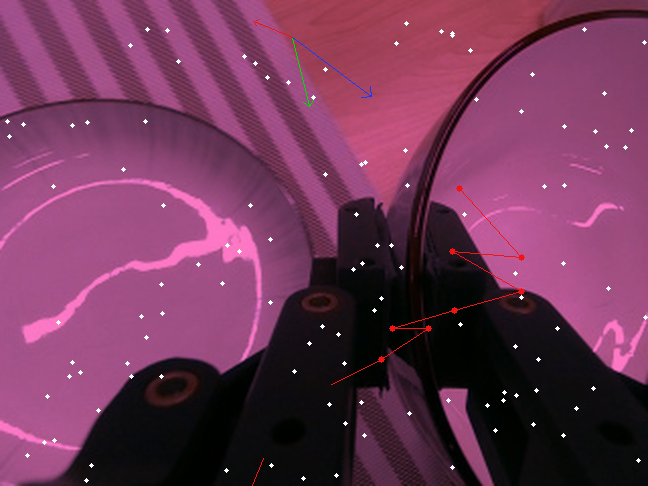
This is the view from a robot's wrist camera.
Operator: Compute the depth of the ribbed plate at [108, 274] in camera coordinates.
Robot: approximately 21.7 centimetres
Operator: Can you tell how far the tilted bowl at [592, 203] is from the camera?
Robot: approximately 14.4 centimetres
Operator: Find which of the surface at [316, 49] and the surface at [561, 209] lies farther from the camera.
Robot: the surface at [316, 49]
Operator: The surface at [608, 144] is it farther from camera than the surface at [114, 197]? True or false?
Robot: false
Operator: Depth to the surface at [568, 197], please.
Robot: approximately 14.2 centimetres
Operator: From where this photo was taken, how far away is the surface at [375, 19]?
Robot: approximately 26.8 centimetres
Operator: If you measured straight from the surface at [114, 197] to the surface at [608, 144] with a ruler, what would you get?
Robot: approximately 21.0 centimetres
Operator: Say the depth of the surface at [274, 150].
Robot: approximately 24.3 centimetres
